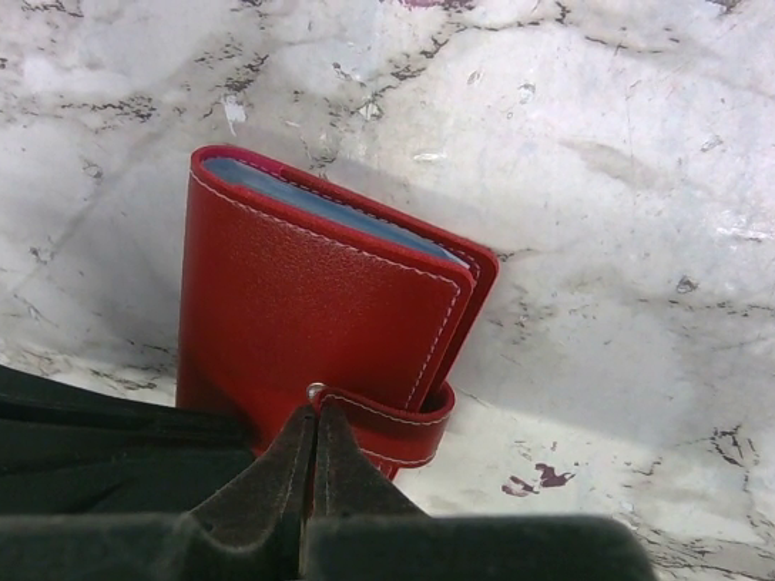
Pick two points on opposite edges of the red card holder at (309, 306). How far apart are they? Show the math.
True span: about 7.5 cm
Edges: (183, 276), (450, 365)
Span in the image = sqrt((450 - 183)^2 + (365 - 276)^2) = 281 px
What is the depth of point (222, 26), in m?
0.12
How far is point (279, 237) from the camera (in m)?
0.13
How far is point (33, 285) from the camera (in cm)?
19.9
